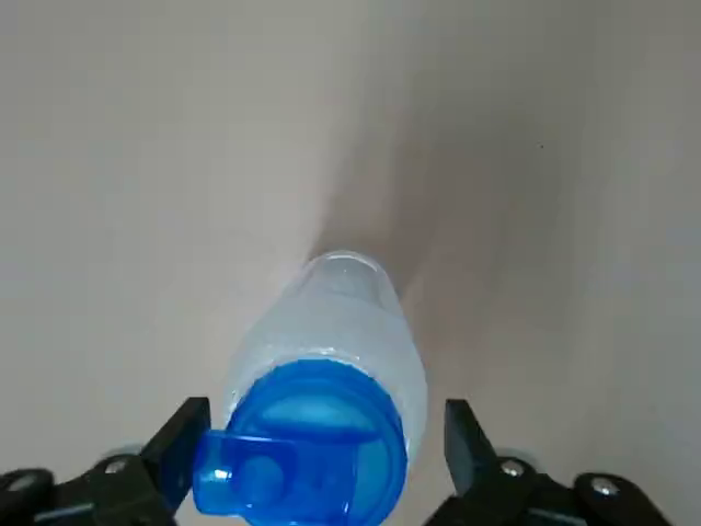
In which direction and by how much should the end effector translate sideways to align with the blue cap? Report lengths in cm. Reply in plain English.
The left/right displacement of the blue cap relative to the tool tip is 0.4 cm left.

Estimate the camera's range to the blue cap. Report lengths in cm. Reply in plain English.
The estimated depth of the blue cap from the camera is 12.8 cm.

